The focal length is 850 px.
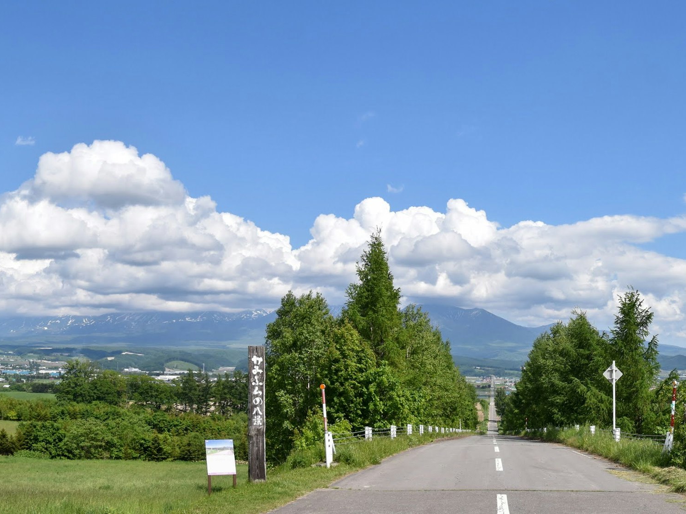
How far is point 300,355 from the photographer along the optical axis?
3931cm

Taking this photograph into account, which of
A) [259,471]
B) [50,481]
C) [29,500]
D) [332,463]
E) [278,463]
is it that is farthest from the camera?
[50,481]

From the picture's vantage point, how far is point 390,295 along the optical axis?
4740 cm

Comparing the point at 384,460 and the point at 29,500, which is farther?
the point at 384,460

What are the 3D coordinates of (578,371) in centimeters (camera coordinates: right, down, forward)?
(1498, 736, 5431)

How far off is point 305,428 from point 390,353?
19294mm

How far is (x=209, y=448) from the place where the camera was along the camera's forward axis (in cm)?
1564

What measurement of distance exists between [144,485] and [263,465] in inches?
496

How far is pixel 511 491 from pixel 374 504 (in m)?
2.80

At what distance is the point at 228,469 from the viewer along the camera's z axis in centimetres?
1519

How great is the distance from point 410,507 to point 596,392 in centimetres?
3979

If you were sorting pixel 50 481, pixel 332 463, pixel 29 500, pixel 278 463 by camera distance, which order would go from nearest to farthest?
pixel 29 500 → pixel 332 463 → pixel 278 463 → pixel 50 481

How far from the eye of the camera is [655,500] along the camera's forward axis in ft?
43.8

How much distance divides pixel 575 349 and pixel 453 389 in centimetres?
2248

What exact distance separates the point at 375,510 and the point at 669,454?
9792 millimetres

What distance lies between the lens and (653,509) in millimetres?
12199

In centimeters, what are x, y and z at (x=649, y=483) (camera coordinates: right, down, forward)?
(592, 441, 1651)

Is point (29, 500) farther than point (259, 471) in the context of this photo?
No

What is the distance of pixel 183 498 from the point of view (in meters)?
14.4

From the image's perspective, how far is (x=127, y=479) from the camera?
4963 centimetres

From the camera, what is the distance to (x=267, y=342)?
52.1 metres

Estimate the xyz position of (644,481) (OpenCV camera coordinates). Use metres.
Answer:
(5.98, 4.48, 16.93)

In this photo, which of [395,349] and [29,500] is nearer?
[29,500]
